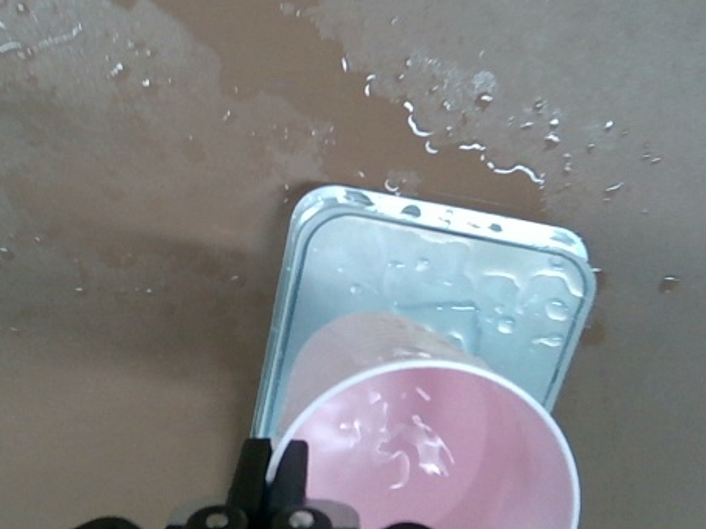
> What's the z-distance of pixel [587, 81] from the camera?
11.6 in
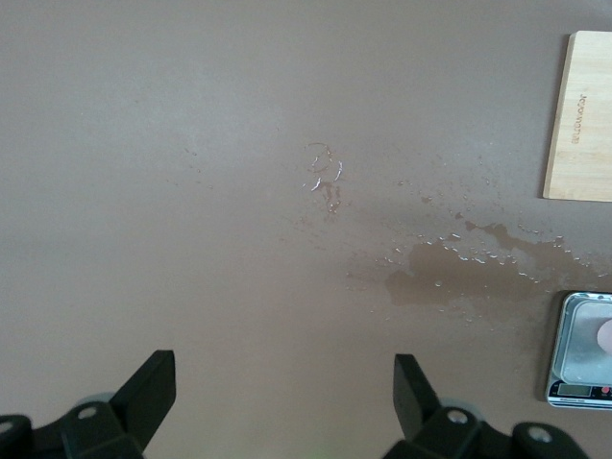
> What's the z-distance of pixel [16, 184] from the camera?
23.2 in
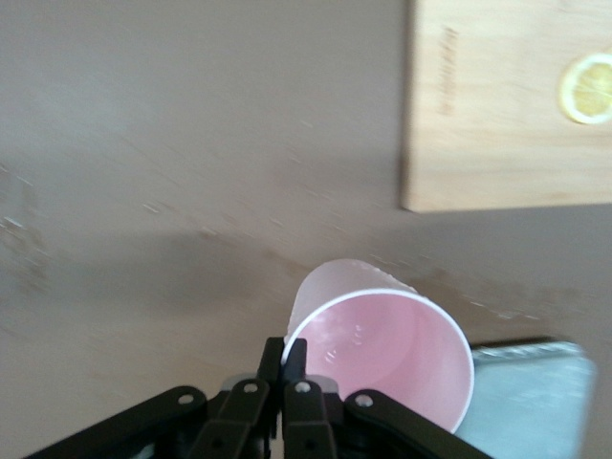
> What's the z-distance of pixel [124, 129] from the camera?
11.7 in
